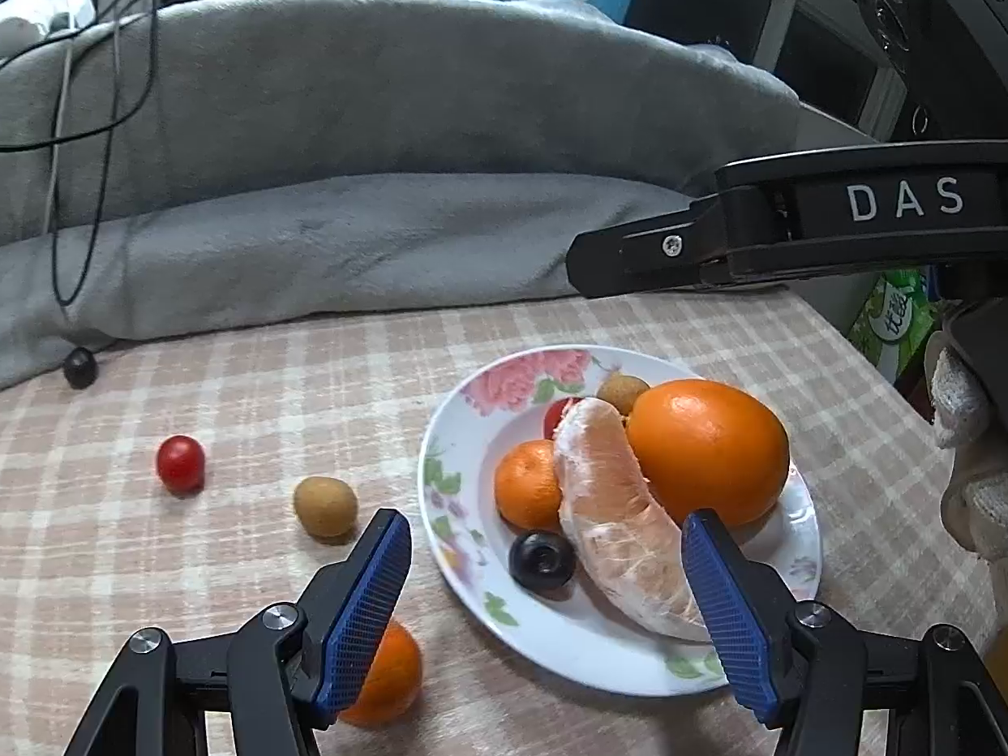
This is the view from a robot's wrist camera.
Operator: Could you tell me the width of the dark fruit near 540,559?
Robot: About 2.4 cm.
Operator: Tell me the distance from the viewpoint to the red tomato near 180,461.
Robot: The camera is 17.2 cm from the red tomato near 180,461.
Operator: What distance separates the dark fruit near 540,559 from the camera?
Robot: I'd estimate 16.8 cm.
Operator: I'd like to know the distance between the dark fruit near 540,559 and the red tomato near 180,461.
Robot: Looks like 15.9 cm.
